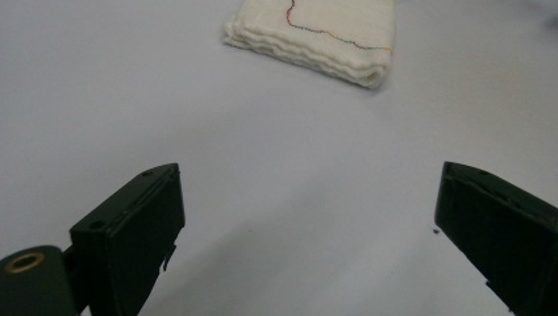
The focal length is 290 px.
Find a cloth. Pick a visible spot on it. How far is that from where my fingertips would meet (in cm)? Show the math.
Where the fingertips would meet: at (305, 174), depth ≈ 11.2 cm
Cloth: at (316, 34), depth ≈ 23.2 cm
Ahead = object depth - fingertip depth = 23.2 - 11.2 = 12.0 cm
Right of the fingertips ≈ 2.1 cm
Down from the fingertips ≈ -10.7 cm
Total distance = √(ahead² + right² + down²) = √(12.0² + 2.1² + (-10.7)²) = 16.2 cm
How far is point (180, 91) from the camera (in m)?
0.187
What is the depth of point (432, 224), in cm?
15.3
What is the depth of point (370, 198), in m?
0.158
